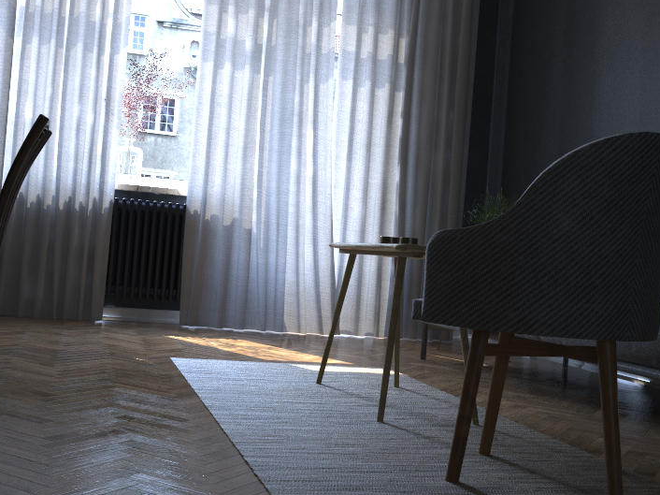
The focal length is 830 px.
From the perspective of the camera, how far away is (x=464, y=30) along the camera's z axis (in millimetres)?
5465

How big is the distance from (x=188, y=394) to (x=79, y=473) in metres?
1.02

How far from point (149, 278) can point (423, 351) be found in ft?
5.65

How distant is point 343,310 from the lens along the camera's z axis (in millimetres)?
5293

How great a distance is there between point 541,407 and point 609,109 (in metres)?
2.05

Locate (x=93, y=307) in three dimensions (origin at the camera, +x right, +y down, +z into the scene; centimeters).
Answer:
(-139, 35, 480)

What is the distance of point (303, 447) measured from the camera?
2.11 meters

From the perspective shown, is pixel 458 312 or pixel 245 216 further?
pixel 245 216

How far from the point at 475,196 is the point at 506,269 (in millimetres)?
3972

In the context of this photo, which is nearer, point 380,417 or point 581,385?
point 380,417

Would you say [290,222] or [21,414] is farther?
[290,222]

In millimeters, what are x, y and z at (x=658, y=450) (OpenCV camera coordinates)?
(958, 592, 2509)

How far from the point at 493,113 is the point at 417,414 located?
3.48 metres

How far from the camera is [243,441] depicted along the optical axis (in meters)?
2.12

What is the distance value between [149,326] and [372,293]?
144 centimetres

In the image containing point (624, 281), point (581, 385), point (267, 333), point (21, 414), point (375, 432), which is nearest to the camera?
point (624, 281)

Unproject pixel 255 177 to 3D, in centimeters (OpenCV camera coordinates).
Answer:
(-46, -43, 511)

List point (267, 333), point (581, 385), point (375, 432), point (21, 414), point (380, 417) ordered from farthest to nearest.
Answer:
point (267, 333) → point (581, 385) → point (380, 417) → point (375, 432) → point (21, 414)

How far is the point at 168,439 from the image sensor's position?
2073mm

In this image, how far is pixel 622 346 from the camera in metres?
2.73

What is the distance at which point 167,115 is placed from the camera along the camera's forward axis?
533 cm

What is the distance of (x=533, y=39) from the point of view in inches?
209

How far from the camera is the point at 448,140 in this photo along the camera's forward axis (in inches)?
217
